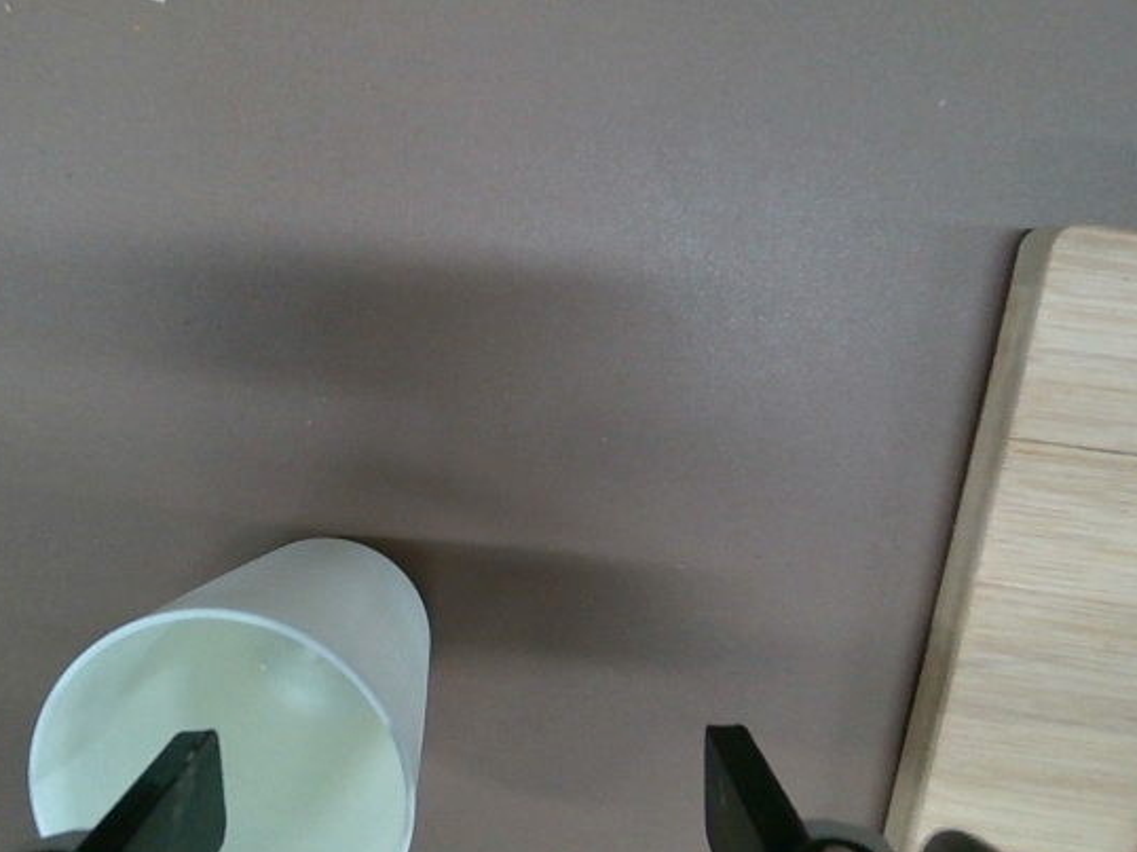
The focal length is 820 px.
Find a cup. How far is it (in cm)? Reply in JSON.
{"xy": [322, 812], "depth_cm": 19.1}
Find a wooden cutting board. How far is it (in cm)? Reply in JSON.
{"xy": [1049, 717], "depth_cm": 21.0}
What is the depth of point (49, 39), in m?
0.21
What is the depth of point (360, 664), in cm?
15.4
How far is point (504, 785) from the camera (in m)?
0.24
